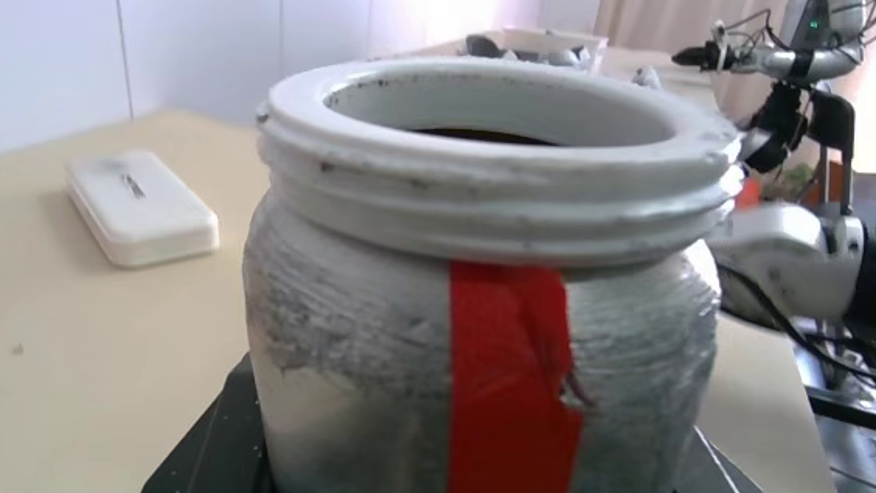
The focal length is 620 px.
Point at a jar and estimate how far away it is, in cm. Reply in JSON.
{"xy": [480, 276], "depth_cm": 5.4}
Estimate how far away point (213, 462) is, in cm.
6.5
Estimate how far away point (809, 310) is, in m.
0.302
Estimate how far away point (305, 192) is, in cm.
5.6
